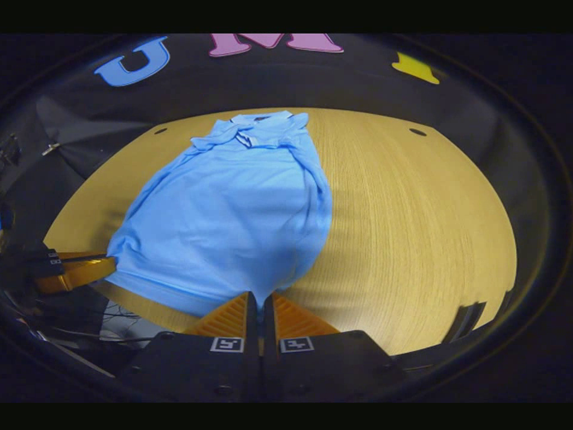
Point (156,315) has a depth from the camera of 140mm.
The segment joining point (156,315) and point (138,140) has a length of 780mm.
The picture puts point (134,100) at a depth of 426mm.
Taking depth into account, point (356,106) and point (134,100) are 828mm apart.
Out of point (319,251) and point (268,98), the one further from the camera is point (268,98).
From the lens, point (356,106) is about 549mm away.
Point (366,110) lies at roughly 557mm from the camera.
